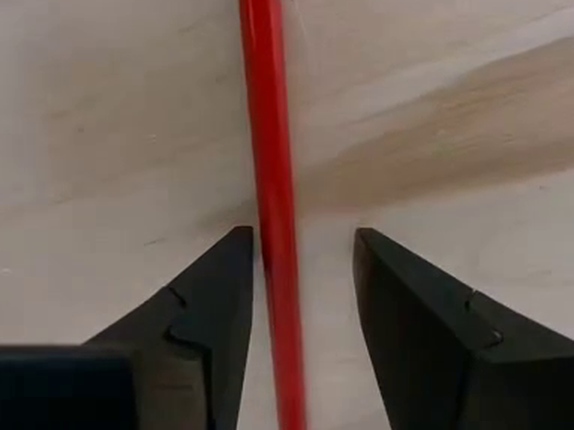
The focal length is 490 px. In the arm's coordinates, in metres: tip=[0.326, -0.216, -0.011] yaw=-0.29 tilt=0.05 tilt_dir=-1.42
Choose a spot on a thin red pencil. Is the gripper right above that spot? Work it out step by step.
Thin red pencil: at (258, 29)
Going straight down, the gripper lands at: (312, 252)
Offset right in the picture ≈ -0.012 m
Offset up in the picture ≈ 0.050 m
Picture right, in the arm's axes = (cos(yaw), sin(yaw)) = (cos(-0.29), sin(-0.29)) = (0.958, -0.286)
Picture up, in the arm's axes = (-sin(yaw), cos(yaw)) = (0.286, 0.958)
Move = offset right × picture right + offset up × picture up = -0.012 × (0.958, -0.286) + 0.050 × (0.286, 0.958) = (0.003, 0.051) m
New position = tip + move = (0.326, -0.216) + (0.003, 0.051) = (0.329, -0.165) m
Length of the move = √(0.003² + 0.051²) = 0.051 m
Lined up (within 0.02 m)? 0.051 ≥ 0.02, so no
